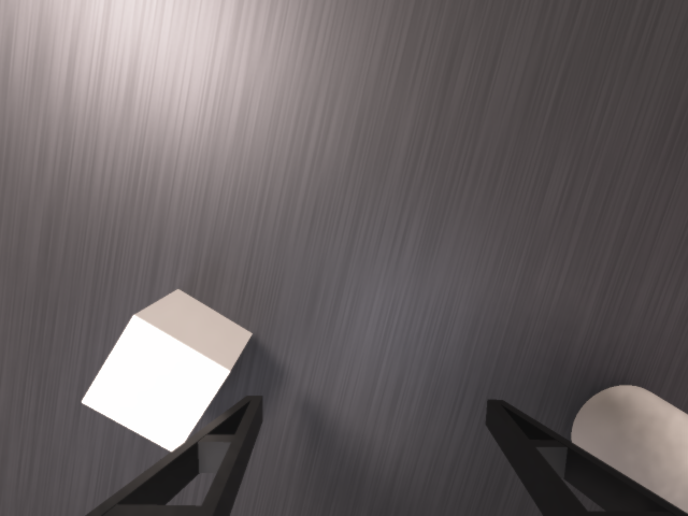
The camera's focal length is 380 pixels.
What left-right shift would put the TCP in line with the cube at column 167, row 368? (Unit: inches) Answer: 2.0 in to the left
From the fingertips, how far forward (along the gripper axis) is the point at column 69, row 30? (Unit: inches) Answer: approx. 0.8 in
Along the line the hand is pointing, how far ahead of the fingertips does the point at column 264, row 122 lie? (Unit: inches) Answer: approx. 0.9 in
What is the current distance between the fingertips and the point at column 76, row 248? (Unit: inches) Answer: approx. 3.9 in
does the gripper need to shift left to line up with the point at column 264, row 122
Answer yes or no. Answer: yes
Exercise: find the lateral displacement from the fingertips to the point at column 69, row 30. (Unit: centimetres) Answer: 8.4 cm to the left
